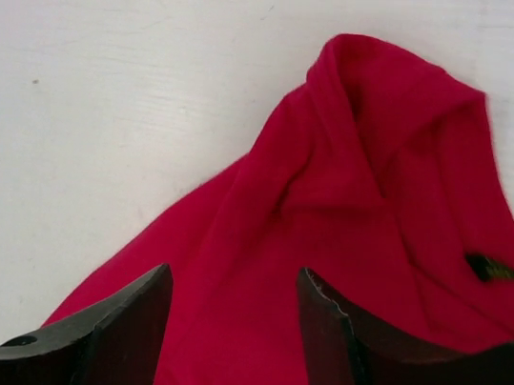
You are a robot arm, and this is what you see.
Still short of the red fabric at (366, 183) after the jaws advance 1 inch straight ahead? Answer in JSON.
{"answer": true}
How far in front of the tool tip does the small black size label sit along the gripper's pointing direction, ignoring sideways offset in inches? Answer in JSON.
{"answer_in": 0.6}
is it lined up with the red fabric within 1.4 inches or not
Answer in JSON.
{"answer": false}
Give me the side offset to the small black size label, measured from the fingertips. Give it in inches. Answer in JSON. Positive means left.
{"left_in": -4.6}
